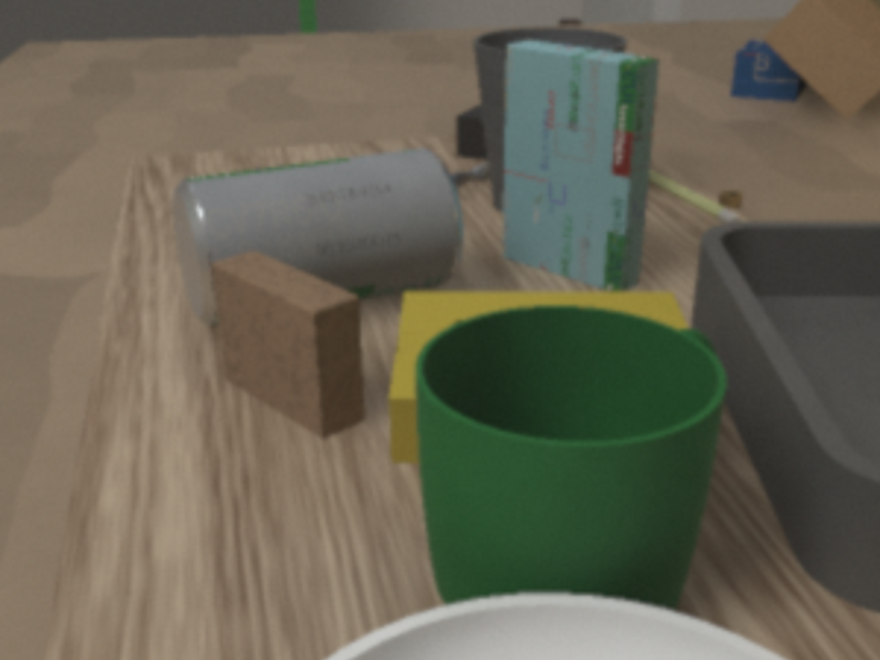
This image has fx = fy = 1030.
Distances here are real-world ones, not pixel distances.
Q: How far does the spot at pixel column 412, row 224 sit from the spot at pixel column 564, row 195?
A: 8 centimetres
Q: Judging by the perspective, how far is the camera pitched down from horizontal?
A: 25°
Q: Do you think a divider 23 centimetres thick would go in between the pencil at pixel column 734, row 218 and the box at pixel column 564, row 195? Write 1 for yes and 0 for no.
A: 0
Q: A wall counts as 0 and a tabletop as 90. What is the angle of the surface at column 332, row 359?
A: 0°
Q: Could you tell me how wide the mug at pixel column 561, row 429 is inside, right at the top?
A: 8 centimetres
